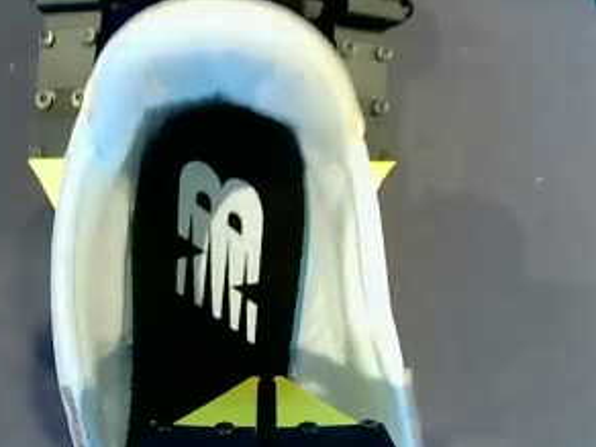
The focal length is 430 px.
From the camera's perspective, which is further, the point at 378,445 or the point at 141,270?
the point at 141,270

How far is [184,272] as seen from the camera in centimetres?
13.7

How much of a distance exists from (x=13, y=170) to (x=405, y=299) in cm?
19.0

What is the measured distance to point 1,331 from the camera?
6.30 inches

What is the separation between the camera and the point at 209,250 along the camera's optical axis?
0.138 meters

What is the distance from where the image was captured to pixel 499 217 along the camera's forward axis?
0.677 ft

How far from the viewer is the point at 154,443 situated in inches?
3.00

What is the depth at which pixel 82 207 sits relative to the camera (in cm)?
9.1

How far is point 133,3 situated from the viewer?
0.122 m

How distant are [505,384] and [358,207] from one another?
180 millimetres

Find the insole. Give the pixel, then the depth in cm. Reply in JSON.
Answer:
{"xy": [223, 252], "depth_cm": 13.9}

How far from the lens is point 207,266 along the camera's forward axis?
138 mm

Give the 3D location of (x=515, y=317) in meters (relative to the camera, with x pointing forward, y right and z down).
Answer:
(0.211, 0.120, 0.051)

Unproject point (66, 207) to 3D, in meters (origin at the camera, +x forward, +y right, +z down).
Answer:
(0.089, -0.053, -0.004)

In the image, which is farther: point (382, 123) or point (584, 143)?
point (584, 143)

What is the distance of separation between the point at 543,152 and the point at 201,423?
0.721 ft

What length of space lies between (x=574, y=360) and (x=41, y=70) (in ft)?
1.025

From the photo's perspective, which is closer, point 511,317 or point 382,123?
point 382,123
